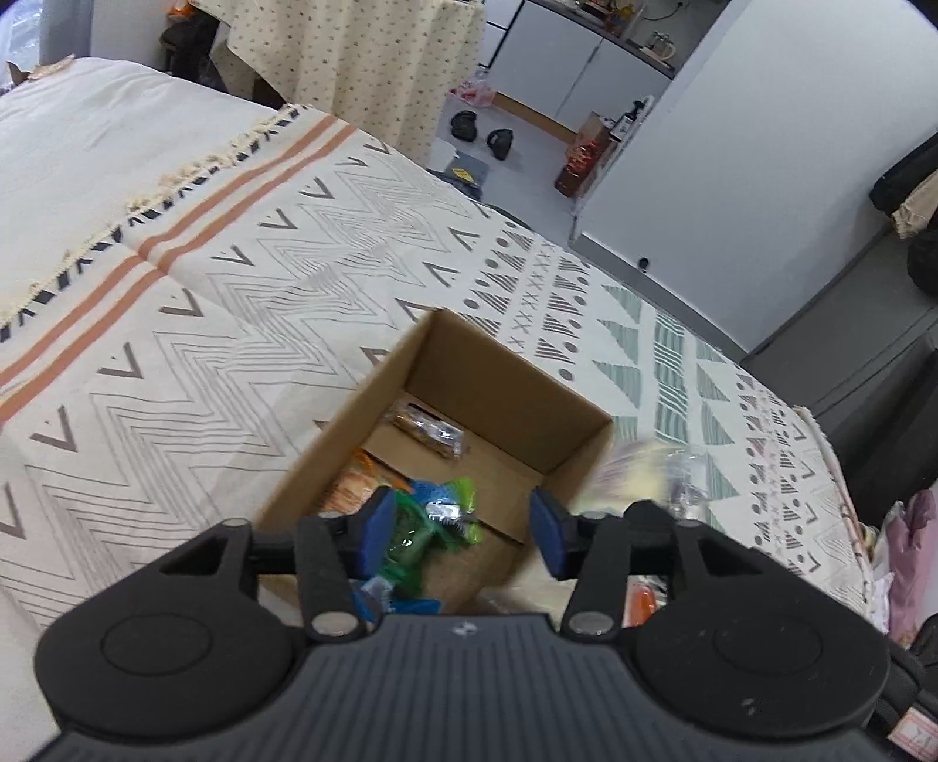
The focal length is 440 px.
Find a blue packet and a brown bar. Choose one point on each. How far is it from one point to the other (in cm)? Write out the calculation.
Blue packet: pixel (405, 604), depth ≈ 24.6 cm
Brown bar: pixel (428, 431), depth ≈ 32.4 cm
Offset in the image plane ≈ 10.3 cm
Depth offset = 32.4 − 24.6 = 7.8 cm
Total distance = √(offset in the image plane² + depth offset²) = √(10.3² + 7.8²) = 12.9 cm
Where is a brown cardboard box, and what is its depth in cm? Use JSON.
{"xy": [516, 367], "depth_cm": 30.0}
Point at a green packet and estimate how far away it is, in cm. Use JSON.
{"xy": [437, 519], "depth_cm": 27.2}
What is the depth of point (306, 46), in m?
0.505
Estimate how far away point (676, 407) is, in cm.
51.2
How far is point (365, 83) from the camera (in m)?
0.606
